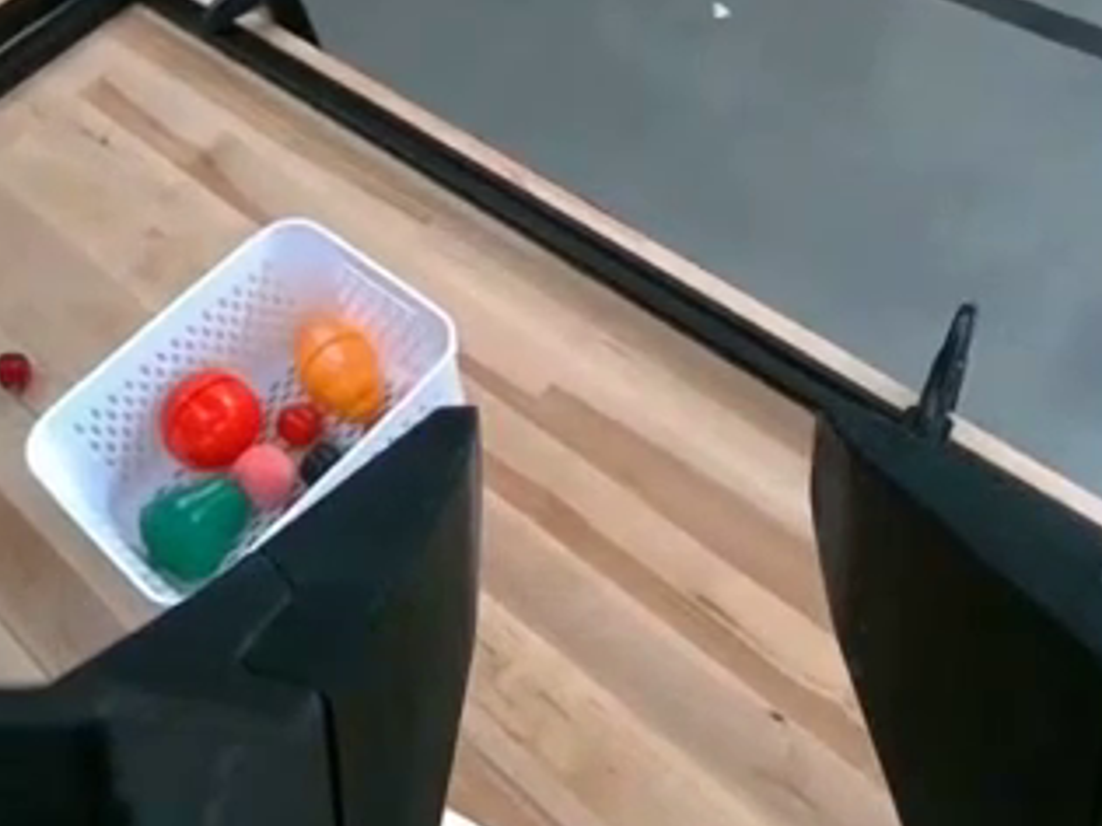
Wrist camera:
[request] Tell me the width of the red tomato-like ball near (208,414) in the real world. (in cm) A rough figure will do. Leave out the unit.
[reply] 5
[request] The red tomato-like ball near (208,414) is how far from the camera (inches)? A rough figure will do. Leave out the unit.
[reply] 24
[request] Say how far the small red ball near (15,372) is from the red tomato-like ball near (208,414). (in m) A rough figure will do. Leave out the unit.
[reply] 0.17
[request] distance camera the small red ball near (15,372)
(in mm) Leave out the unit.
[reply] 694
